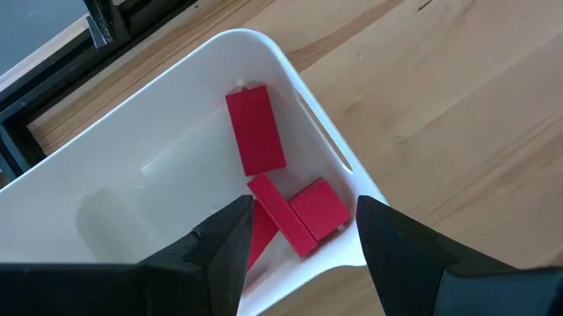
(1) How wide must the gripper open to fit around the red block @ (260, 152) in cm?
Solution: 3.0
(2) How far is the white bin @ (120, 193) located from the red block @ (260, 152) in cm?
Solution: 11.9
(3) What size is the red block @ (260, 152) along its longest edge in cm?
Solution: 6.0
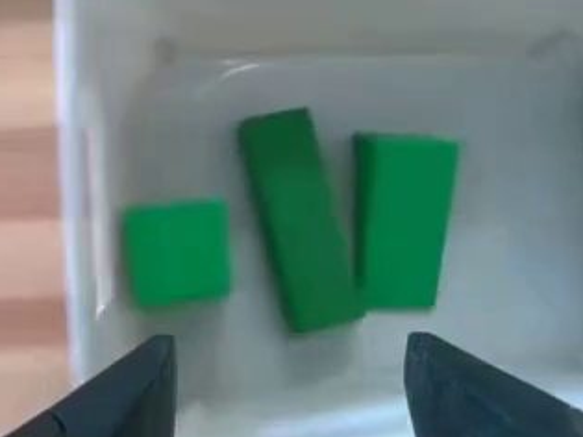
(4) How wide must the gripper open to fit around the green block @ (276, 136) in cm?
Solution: 2.5
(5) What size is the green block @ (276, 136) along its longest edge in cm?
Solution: 7.6
